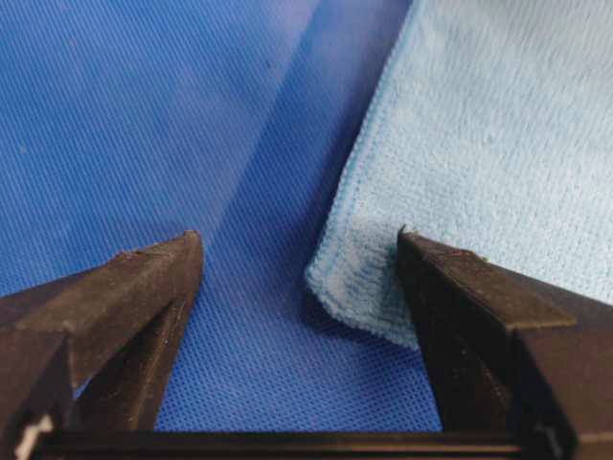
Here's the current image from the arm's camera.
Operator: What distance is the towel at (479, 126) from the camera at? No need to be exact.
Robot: Approximately 17 centimetres.
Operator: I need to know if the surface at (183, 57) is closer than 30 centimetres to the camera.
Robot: Yes.
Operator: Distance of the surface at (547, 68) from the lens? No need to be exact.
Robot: It's roughly 18 centimetres from the lens.
